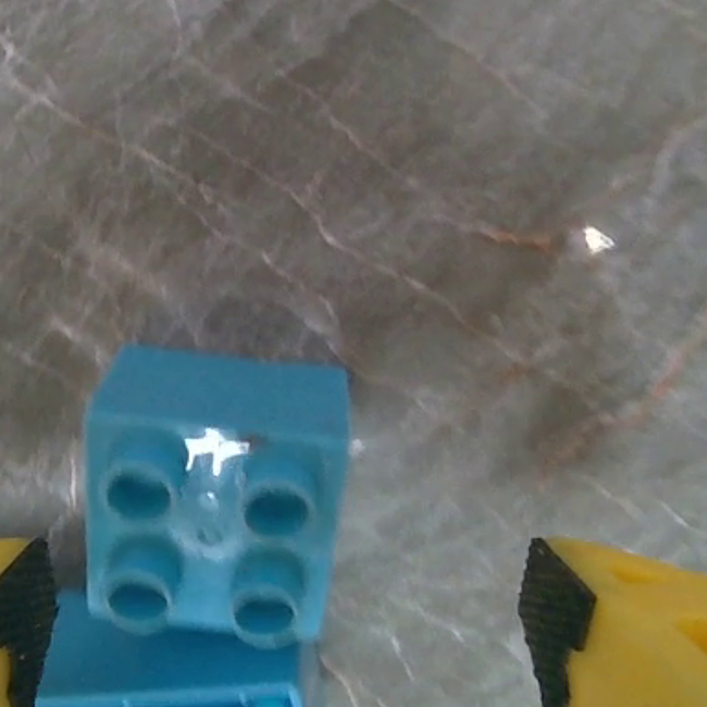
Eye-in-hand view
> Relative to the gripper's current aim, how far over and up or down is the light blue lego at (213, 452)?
Left: 0.009 m, up: 0.019 m.
